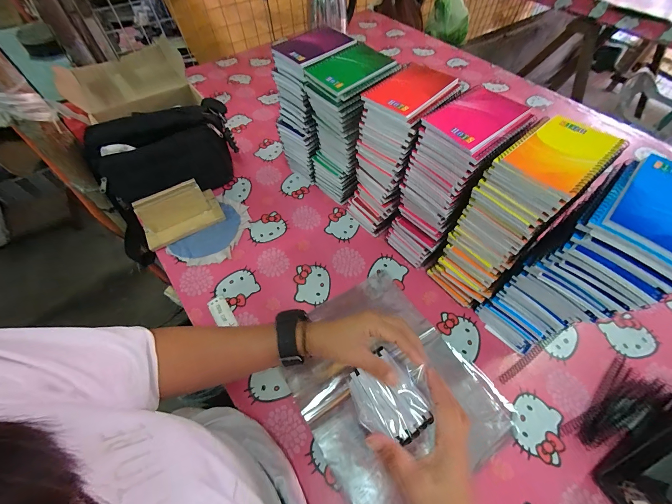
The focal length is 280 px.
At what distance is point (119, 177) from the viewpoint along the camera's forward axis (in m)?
0.60

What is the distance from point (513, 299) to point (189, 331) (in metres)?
0.46

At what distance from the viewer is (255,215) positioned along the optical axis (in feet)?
2.10

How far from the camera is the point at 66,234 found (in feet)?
5.55

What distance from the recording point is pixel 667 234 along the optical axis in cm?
26.4

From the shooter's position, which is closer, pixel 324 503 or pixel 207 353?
pixel 207 353

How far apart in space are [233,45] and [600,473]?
1.50 m

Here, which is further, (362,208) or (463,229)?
(362,208)

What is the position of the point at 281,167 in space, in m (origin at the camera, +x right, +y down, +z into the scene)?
(-0.140, -0.218, 0.731)

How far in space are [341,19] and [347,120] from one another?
0.97 meters

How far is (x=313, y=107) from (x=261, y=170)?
10.65 inches

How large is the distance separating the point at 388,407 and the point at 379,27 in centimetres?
143.0

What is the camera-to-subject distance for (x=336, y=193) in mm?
639

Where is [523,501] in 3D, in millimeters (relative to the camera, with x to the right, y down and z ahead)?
(249, 330, 377)

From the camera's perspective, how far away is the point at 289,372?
18.68 inches

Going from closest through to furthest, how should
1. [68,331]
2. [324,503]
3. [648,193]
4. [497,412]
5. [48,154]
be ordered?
[68,331] → [648,193] → [324,503] → [497,412] → [48,154]

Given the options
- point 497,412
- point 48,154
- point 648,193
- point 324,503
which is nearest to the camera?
point 648,193

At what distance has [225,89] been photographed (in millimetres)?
935

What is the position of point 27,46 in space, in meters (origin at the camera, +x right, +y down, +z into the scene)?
(-1.394, -0.929, 1.286)

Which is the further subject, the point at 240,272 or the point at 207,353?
the point at 240,272

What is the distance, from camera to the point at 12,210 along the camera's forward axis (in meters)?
1.54

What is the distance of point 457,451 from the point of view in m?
0.27

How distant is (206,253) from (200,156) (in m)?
0.22
